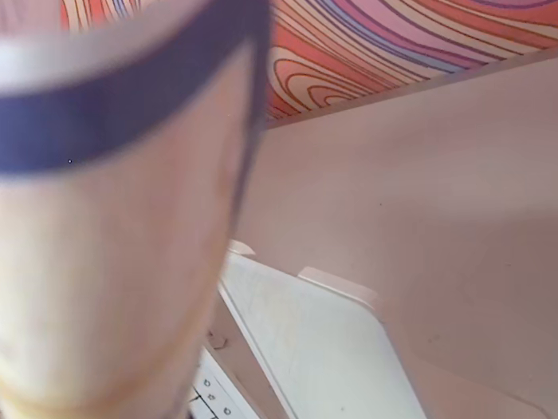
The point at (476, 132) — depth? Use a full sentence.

The point at (476, 132) appears at a camera distance of 64.6 centimetres.

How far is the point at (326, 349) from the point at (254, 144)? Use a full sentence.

The Euclidean distance from the point at (326, 349) to the point at (254, 144) measures 32.0 centimetres.

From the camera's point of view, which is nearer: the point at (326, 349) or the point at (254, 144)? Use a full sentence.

Of the point at (326, 349) and the point at (254, 144), the shallower in depth is the point at (254, 144).

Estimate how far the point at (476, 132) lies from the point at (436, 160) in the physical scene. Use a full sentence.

The actual distance between the point at (436, 160) and the point at (476, 132) is close to 4.7 centimetres.

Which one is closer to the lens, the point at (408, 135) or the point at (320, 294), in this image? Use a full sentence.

In this photo, of the point at (408, 135) and the point at (320, 294), the one closer to the camera is the point at (320, 294).

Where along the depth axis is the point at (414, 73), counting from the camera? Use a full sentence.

The estimated depth of the point at (414, 73) from the camera is 77.2 centimetres.

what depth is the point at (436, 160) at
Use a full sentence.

The camera depth at the point at (436, 160) is 65.3 centimetres.

